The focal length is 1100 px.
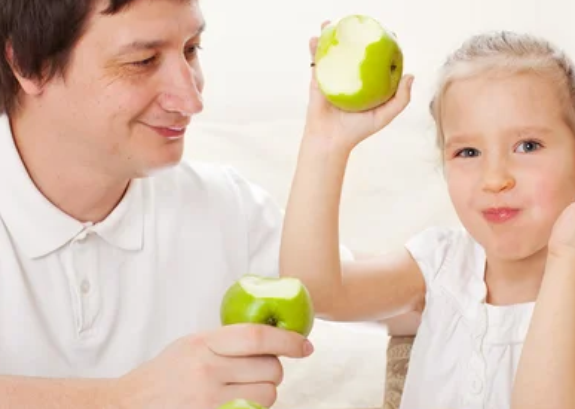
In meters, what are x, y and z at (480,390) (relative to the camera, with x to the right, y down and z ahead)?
(0.29, 0.28, 1.64)

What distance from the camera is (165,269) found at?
1812mm

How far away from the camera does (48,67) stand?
1.71 meters

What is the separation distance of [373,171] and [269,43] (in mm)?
619

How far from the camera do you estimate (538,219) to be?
155 centimetres

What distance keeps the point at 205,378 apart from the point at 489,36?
2.54ft

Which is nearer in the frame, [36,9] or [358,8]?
[36,9]

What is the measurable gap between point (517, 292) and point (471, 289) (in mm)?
79

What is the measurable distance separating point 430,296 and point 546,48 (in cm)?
44

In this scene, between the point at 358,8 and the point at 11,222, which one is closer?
the point at 11,222

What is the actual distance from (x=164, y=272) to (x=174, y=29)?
0.41 meters

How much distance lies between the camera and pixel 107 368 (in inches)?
67.8

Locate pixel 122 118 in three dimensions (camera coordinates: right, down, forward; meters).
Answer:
(-0.25, -0.13, 1.66)

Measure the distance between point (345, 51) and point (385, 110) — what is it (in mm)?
139

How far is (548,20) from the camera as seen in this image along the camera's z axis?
13.4 feet

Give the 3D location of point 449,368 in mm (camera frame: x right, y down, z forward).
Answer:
(255, 257, 1717)

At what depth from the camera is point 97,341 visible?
67.0 inches

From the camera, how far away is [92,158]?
1701 mm

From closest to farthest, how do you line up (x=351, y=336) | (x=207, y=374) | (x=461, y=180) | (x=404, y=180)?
1. (x=207, y=374)
2. (x=461, y=180)
3. (x=351, y=336)
4. (x=404, y=180)

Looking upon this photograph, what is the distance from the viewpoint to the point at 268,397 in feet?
4.02

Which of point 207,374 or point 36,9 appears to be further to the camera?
point 36,9

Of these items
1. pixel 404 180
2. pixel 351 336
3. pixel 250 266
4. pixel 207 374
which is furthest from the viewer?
pixel 404 180

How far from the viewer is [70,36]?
1687mm
